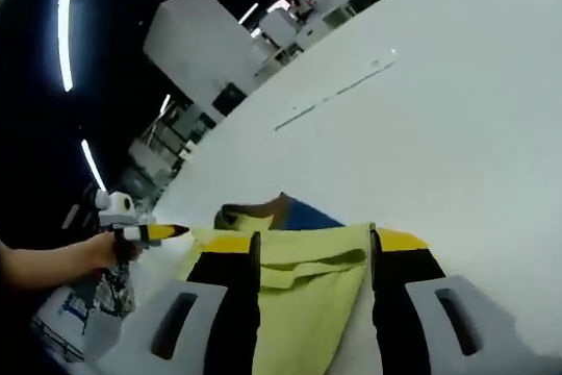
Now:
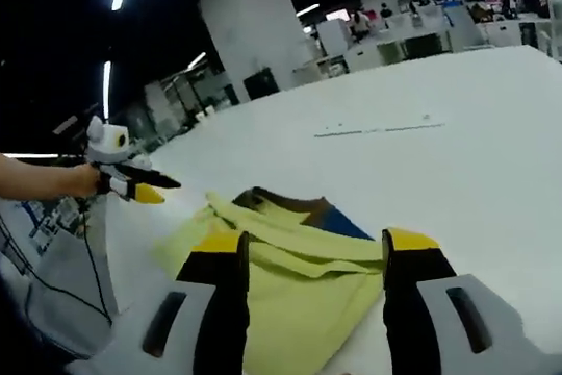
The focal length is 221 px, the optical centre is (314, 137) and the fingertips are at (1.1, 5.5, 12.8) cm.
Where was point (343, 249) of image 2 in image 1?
[312, 247]
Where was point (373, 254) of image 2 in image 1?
[345, 245]
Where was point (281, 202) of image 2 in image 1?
[251, 212]
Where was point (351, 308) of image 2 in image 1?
[328, 313]
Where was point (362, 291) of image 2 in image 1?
[339, 291]
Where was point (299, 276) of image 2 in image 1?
[271, 289]
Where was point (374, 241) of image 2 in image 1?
[345, 227]
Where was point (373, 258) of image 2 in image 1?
[344, 250]
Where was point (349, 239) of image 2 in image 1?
[317, 232]
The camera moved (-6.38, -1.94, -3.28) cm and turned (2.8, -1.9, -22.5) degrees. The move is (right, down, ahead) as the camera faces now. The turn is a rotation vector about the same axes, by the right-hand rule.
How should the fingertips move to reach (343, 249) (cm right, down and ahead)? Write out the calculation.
Same point in image 1: (312, 247)
Lens distortion: too large to triangulate
Depth by eye: about 19.4 cm
Right of the camera: about 2.9 cm
Down from the camera: about 11.0 cm
From the fingertips = (right, down, depth) - fingertips = (2.9, 11.0, 19.4) - (1.1, 5.5, 12.8) = (1.8, 5.5, 6.6) cm
Would closing now pinch that exact spot? no
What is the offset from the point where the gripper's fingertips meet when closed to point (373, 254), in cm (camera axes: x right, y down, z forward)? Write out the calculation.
Same point in image 1: (345, 245)
Lens distortion: too large to triangulate
Depth by eye: about 17.1 cm
Right of the camera: about 5.3 cm
Down from the camera: about 10.4 cm
From the fingertips = (right, down, depth) - fingertips = (5.3, 10.4, 17.1) - (1.1, 5.5, 12.8) = (4.2, 4.9, 4.3) cm
Would closing now pinch that exact spot? no
